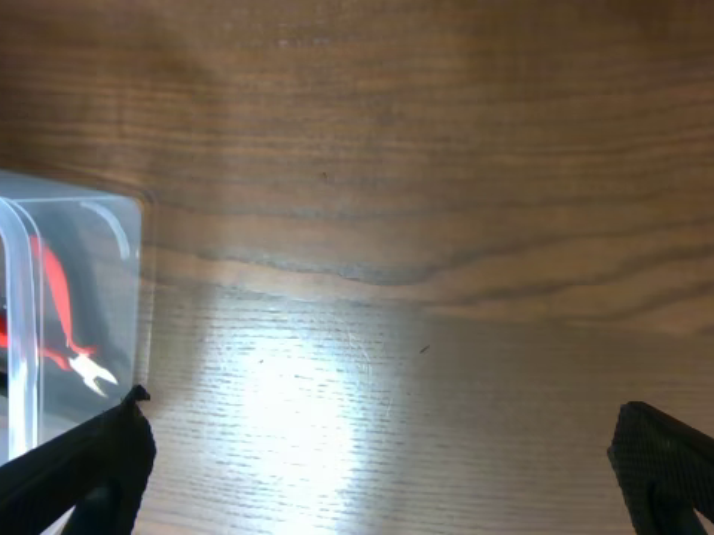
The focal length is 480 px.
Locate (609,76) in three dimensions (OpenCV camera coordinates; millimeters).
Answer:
(120, -91, 222)

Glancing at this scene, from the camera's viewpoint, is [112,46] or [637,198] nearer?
[637,198]

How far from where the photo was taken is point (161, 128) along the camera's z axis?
26.0 centimetres

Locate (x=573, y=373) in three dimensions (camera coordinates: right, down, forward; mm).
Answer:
(118, 58, 256)

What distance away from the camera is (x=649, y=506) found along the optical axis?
0.08 meters

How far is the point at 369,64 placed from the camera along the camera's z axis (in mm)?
237

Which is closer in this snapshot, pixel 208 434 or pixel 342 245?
pixel 342 245

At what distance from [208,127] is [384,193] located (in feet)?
0.32

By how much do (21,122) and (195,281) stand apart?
0.421ft

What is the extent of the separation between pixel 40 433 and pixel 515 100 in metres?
0.26

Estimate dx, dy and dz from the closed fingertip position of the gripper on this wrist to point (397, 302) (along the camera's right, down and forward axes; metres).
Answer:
(0.019, -0.015, 0.167)

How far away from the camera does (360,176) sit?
25.0 cm

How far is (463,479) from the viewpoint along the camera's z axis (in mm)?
280

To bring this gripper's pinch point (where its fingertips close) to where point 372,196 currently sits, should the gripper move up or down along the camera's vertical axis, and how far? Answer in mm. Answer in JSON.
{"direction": "up", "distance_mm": 71}

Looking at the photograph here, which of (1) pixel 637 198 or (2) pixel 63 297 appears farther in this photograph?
(2) pixel 63 297

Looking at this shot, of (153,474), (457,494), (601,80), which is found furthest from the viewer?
(153,474)

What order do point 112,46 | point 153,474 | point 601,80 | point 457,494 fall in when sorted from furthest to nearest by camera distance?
point 153,474
point 457,494
point 112,46
point 601,80

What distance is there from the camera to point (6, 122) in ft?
0.89

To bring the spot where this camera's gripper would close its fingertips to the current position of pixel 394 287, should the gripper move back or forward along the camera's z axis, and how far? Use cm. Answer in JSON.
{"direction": "forward", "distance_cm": 16.6}

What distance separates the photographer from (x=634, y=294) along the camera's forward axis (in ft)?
0.80

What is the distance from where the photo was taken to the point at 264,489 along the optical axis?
0.990 ft

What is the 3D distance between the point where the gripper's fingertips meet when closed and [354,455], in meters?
0.21

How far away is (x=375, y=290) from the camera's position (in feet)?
0.86

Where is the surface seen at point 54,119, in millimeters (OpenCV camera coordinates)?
(-165, -81, 268)

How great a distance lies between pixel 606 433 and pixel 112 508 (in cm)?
25.6

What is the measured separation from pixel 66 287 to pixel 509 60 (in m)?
0.27

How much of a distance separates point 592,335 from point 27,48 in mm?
337
